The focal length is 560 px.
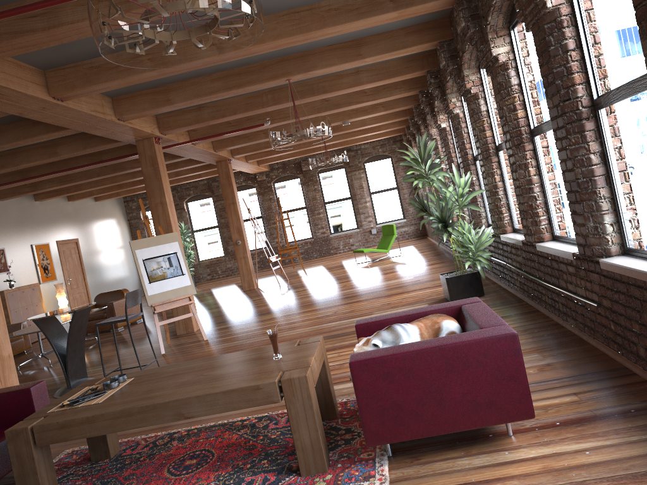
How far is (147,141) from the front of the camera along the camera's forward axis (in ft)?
28.3

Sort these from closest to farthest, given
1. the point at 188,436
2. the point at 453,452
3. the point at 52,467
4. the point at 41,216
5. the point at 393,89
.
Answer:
the point at 453,452 < the point at 52,467 < the point at 188,436 < the point at 393,89 < the point at 41,216

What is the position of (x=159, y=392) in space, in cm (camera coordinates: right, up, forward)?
(-95, -102, 326)

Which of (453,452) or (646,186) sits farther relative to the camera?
(646,186)

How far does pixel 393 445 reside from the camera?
3.17 metres

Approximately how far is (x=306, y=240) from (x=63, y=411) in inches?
572

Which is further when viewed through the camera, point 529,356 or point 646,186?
point 529,356

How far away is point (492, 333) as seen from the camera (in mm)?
2831

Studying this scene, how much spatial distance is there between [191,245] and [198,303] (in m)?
5.46

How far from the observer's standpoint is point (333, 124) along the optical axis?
11382 millimetres

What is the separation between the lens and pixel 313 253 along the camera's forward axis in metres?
17.8

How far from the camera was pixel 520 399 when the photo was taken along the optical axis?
110 inches

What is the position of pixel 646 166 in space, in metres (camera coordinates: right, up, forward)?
(1.84, 0.29, 3.19)

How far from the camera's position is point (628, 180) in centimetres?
346

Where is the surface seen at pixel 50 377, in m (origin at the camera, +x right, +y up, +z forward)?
(-3.63, -2.14, 7.43)

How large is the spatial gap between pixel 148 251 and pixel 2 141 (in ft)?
7.66

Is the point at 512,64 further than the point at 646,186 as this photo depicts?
Yes

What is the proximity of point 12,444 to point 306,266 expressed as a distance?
13220 mm

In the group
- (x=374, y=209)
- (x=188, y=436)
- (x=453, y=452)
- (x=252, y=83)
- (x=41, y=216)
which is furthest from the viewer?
(x=374, y=209)

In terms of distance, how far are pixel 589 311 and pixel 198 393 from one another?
2.88 meters

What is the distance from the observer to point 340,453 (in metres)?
3.16

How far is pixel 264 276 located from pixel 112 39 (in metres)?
13.3

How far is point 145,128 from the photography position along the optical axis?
8074 millimetres
